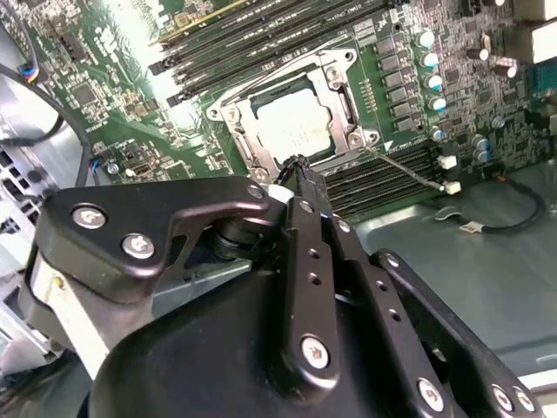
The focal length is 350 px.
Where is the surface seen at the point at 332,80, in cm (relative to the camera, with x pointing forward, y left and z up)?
(21.7, -3.5, 7.9)

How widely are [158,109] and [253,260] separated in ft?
0.525

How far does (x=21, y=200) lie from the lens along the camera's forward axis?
0.838 feet

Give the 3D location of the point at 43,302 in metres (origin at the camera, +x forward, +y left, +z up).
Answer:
(0.080, 0.055, -0.023)

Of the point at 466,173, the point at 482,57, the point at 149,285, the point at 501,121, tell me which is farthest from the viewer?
the point at 466,173

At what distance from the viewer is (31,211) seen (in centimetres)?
26.0

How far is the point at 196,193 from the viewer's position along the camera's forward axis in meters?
0.100

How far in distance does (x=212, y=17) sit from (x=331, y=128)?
9.9cm

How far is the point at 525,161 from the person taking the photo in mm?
246

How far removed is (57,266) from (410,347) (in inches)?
3.10

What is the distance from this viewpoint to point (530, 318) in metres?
0.157

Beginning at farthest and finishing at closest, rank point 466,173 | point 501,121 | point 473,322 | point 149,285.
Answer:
point 466,173, point 501,121, point 473,322, point 149,285

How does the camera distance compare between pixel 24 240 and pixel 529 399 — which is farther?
pixel 24 240

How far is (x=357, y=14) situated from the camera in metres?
0.202

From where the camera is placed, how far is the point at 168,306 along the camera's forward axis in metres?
0.282

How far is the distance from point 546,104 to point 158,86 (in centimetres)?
25.1

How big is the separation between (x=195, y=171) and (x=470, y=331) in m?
0.203

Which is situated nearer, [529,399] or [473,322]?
[529,399]

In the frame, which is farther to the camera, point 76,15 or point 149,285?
point 76,15

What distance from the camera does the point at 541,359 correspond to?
0.444 feet

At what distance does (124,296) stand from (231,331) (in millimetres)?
23

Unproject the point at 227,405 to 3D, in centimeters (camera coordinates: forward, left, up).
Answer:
(5.6, 0.8, -3.3)

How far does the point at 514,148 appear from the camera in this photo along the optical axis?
24.2 centimetres
